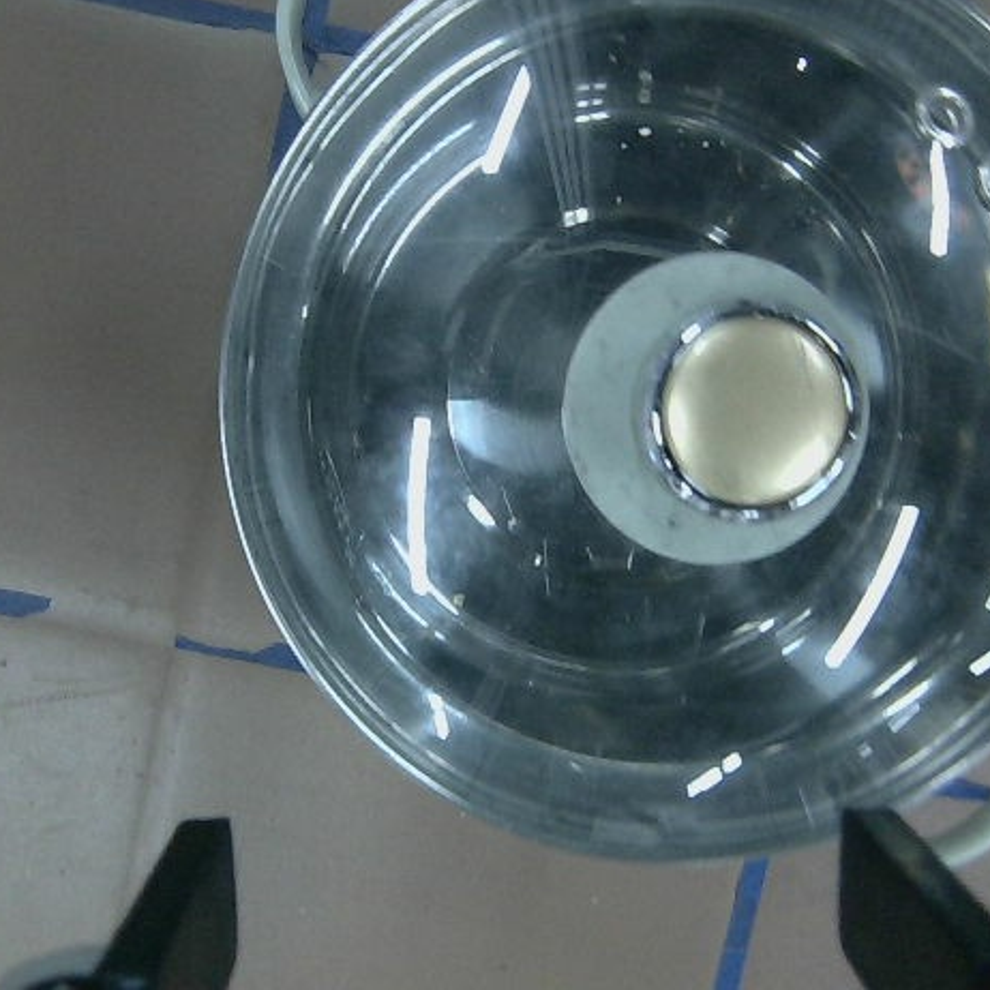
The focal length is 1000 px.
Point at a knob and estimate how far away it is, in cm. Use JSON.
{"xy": [755, 408], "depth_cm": 19.7}
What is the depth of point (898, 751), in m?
0.273
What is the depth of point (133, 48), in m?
0.377
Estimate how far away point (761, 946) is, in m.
0.410
